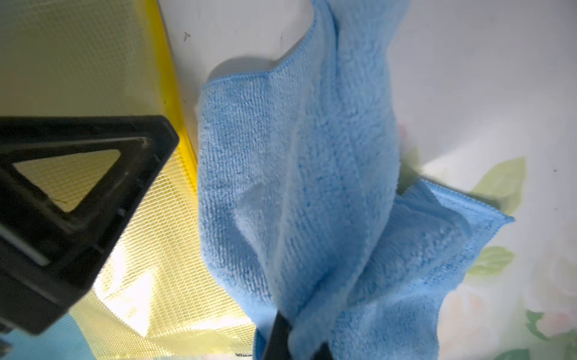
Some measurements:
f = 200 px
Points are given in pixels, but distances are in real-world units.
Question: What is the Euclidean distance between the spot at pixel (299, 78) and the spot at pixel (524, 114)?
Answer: 13.6 cm.

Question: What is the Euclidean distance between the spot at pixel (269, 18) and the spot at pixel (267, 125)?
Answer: 6.1 cm.

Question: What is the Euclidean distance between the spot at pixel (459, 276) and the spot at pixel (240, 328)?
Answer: 18.6 cm.

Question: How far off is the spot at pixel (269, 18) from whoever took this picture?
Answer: 12.4 cm.

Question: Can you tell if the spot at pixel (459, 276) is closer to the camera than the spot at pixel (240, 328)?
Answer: Yes.

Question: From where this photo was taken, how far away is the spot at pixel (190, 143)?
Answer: 15.0 cm.

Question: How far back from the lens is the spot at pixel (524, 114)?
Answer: 12.1 cm.

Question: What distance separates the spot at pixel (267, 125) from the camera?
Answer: 12.6 cm.

